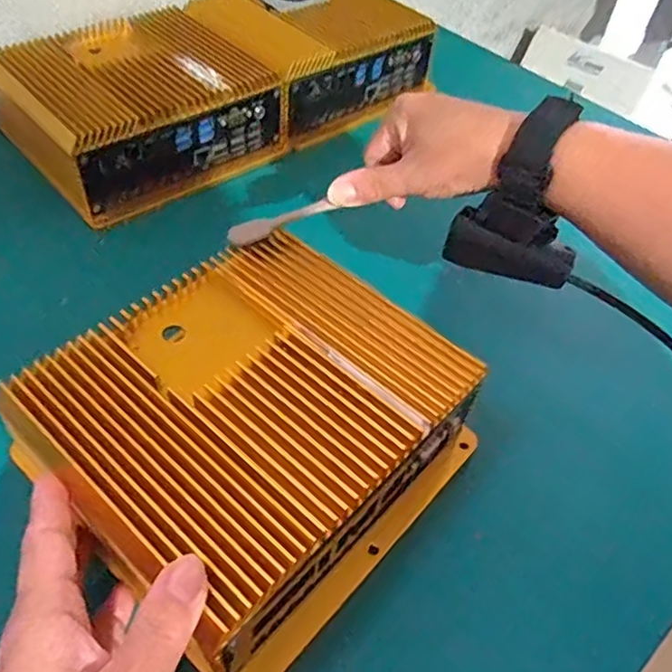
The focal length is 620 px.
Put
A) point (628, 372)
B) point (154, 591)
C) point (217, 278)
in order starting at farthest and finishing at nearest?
point (628, 372) → point (217, 278) → point (154, 591)

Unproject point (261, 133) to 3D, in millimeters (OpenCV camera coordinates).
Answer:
(-62, -170, 516)

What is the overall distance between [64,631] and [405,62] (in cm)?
55.1

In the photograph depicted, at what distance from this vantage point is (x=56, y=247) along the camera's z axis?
23.20 inches

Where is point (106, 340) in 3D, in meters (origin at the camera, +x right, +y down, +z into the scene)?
(-0.113, 0.002, 0.303)

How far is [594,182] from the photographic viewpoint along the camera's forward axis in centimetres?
30.9

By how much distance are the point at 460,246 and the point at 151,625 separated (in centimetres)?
24.9

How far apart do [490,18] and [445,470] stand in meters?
0.856

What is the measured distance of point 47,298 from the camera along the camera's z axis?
0.586 meters

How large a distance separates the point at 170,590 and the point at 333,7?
554 mm

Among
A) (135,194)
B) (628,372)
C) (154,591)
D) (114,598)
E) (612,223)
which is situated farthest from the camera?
(135,194)

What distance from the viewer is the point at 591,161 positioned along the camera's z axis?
31.1 cm

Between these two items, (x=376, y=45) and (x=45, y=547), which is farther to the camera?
(x=376, y=45)

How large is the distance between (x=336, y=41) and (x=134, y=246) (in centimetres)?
27.3

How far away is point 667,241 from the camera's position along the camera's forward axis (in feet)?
0.968

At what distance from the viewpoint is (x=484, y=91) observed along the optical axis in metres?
0.706

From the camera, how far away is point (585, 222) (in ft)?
1.064

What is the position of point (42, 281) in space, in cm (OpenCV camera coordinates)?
(-27.8, -5.2, 58.3)

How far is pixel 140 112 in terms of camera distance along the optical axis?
1.464 ft

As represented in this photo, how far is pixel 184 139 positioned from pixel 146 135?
3.8 cm

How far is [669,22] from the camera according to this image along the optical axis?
1.096 metres

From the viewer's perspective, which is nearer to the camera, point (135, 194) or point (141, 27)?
point (135, 194)
